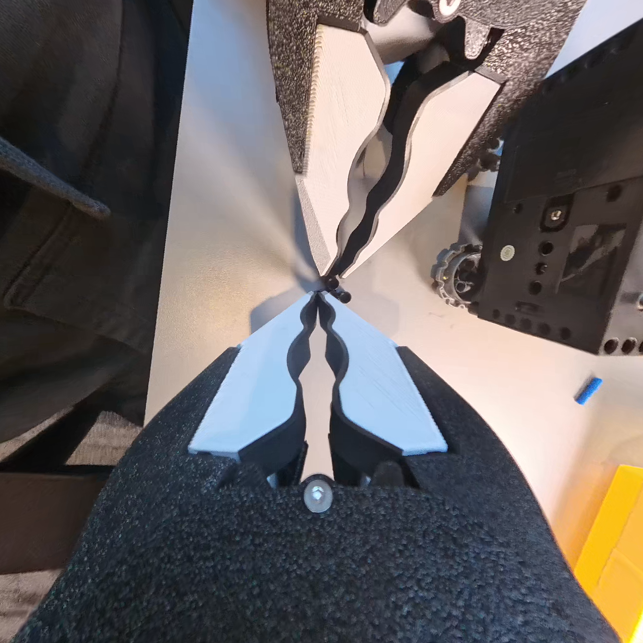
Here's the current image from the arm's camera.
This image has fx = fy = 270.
Which is closer to where the photo was taken from, the surface at (200, 614) or the surface at (316, 210)?
A. the surface at (316, 210)
B. the surface at (200, 614)
Answer:
B.
How far apart are the surface at (200, 614) and the surface at (454, 42) in real space, point to point?
A. 0.15 meters
B. 0.08 meters
C. 0.31 meters
Answer:
A.
How far away does the surface at (374, 154) sit from the point where this was shot?
A. 0.09 meters
B. 0.05 meters
C. 0.16 meters
D. 0.03 meters
Answer:
C.
Which one is farther, camera-wise: the surface at (262, 189) or the surface at (523, 9)?
A. the surface at (523, 9)
B. the surface at (262, 189)
Answer:
B.
Looking at this photo, what's the depth of the surface at (319, 195)?
A. 0.11 meters
B. 0.28 meters
C. 0.45 meters
D. 0.18 meters
Answer:
A.
